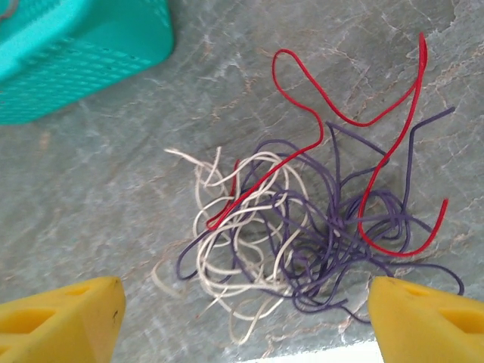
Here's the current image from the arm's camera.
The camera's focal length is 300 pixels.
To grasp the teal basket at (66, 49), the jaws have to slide left.
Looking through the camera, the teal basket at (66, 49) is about 16.6 cm away.
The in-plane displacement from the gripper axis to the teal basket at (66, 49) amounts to 10.2 cm to the left and 6.6 cm up.
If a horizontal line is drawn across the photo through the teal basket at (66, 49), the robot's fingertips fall below it.
